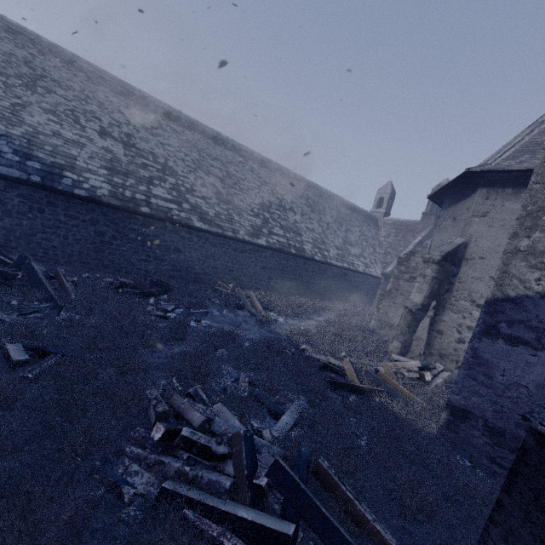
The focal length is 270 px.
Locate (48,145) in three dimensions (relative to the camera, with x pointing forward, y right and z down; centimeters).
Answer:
(934, -766, -436)

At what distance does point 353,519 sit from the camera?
303 cm

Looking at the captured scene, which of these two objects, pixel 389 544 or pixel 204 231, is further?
pixel 204 231

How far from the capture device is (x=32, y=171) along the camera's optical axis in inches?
333

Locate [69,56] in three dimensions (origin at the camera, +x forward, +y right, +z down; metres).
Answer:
(12.72, -9.48, -10.08)

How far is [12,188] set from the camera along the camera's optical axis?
26.9 ft

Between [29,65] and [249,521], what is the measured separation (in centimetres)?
1647

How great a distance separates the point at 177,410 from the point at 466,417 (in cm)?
546

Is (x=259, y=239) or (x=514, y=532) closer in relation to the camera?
(x=514, y=532)

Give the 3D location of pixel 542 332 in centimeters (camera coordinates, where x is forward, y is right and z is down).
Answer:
(477, 474, 105)

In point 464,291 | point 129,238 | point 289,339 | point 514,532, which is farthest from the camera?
point 129,238

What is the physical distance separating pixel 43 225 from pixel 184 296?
16.4ft

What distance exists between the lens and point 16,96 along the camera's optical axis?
9594 millimetres

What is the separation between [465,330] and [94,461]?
10.5 metres

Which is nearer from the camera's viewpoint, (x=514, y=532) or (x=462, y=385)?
(x=514, y=532)

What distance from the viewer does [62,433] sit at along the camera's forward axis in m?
3.07

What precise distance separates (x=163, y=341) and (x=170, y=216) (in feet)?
20.6

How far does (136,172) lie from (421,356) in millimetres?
13108

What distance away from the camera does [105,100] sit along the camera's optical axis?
12672 mm

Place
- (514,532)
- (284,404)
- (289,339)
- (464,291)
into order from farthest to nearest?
(464,291)
(289,339)
(284,404)
(514,532)

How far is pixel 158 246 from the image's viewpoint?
36.5 feet

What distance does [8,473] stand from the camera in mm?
2559

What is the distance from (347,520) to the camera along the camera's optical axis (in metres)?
3.07
